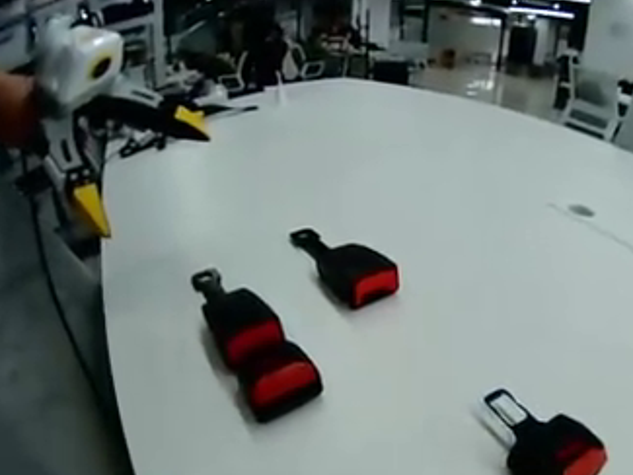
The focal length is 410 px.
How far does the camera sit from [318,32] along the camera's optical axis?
17.922 feet

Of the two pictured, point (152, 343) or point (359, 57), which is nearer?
point (152, 343)

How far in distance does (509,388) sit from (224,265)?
30.4 centimetres

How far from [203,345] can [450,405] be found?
201 mm

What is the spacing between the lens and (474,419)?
0.234 meters

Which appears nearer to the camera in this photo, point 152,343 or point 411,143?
point 152,343

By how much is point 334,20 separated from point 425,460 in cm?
636.1

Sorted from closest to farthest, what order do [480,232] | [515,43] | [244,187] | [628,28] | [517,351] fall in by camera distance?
[517,351] < [480,232] < [244,187] < [628,28] < [515,43]

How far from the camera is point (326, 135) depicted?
34.83 inches

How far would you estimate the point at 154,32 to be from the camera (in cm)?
221.0

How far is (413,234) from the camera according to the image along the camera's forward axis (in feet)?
1.517

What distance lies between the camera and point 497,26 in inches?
205.62

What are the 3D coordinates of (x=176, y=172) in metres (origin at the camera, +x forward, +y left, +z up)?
(0.760, 0.271, 0.133)

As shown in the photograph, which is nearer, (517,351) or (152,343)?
(517,351)

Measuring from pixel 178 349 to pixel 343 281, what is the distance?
0.152 m

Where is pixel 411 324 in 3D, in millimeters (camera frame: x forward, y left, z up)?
(325, -78, -70)

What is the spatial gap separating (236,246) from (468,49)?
6.312 meters

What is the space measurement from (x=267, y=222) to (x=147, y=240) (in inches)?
6.41

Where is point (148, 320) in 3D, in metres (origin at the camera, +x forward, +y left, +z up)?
(0.363, 0.160, -0.069)

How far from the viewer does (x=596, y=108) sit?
2291 mm

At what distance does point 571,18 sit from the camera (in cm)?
451.9

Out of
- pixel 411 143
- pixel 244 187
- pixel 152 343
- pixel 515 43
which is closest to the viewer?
pixel 152 343

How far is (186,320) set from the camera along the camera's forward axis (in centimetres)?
35.7
